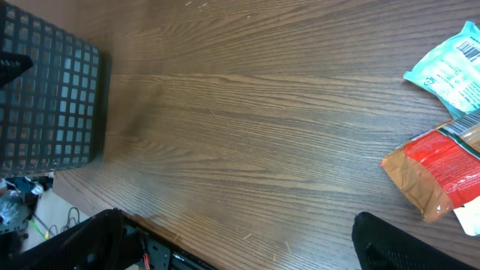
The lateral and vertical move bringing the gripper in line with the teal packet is 9 inches right and 1 inch up.
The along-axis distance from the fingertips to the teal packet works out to 8 inches.
